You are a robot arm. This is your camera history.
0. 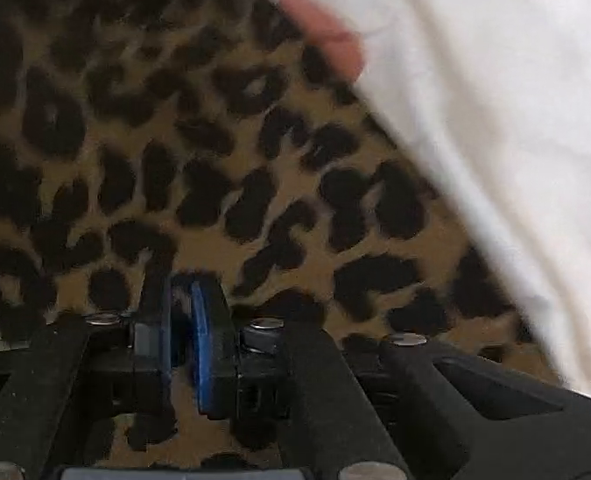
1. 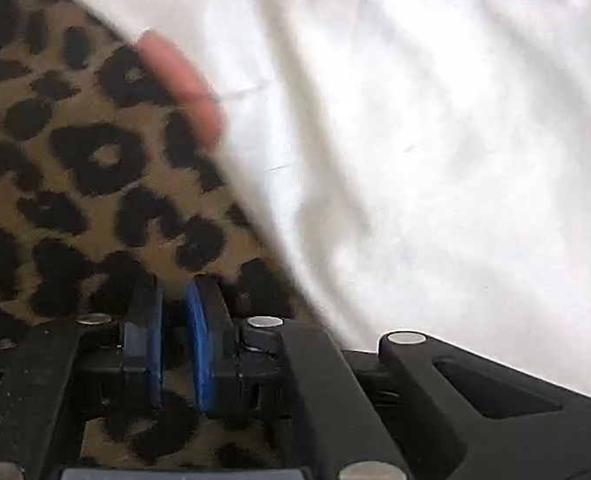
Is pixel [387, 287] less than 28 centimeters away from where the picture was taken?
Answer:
Yes
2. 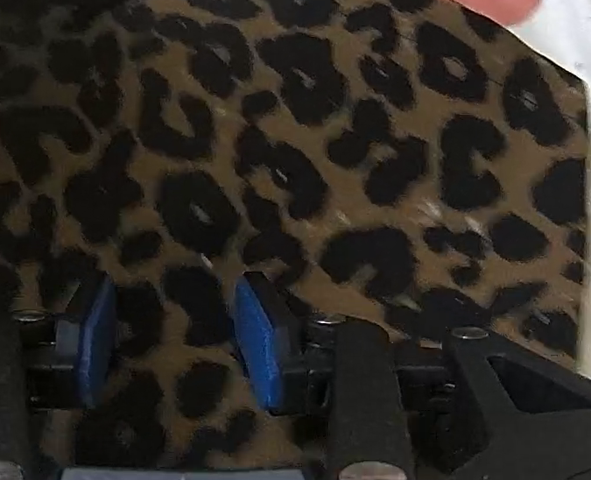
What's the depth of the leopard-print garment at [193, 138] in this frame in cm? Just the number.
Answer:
17.9
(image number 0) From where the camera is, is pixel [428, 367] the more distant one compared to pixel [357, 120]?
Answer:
No
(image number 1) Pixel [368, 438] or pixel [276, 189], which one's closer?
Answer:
pixel [368, 438]
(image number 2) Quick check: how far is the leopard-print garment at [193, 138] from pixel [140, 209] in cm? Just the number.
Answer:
2.6
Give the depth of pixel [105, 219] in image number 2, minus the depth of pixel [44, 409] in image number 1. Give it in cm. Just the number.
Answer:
9.7
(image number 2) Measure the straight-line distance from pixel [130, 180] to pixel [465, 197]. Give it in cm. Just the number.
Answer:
9.6
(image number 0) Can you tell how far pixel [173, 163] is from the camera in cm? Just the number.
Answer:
17.4
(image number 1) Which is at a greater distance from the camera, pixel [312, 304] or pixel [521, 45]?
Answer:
pixel [521, 45]
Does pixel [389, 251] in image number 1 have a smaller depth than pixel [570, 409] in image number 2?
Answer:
No
